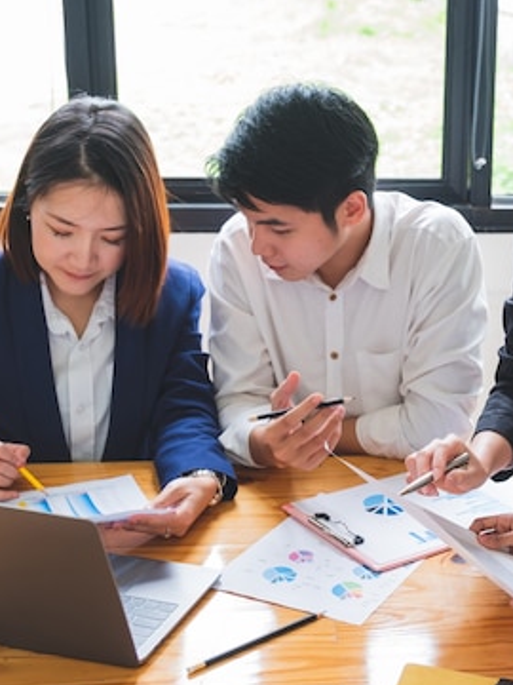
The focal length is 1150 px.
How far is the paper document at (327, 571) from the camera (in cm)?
142.6
